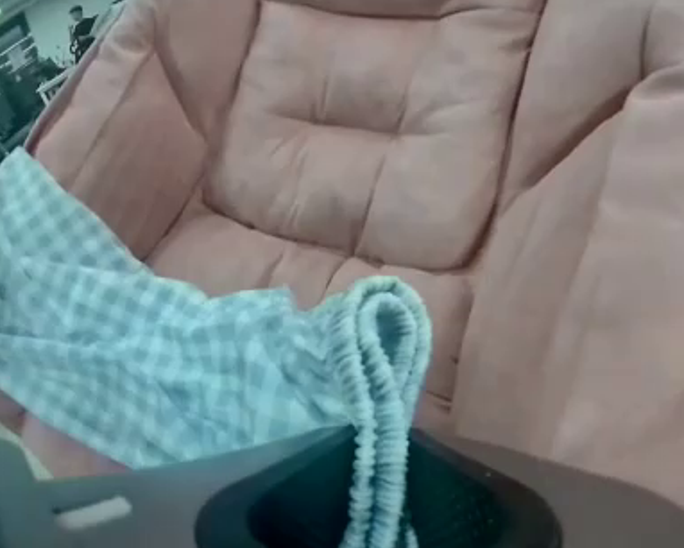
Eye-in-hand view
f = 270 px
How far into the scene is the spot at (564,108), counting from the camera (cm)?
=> 15.3
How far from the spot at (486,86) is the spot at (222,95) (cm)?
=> 32.5
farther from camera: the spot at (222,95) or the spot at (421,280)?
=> spot at (222,95)
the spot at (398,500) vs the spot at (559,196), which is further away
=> spot at (559,196)
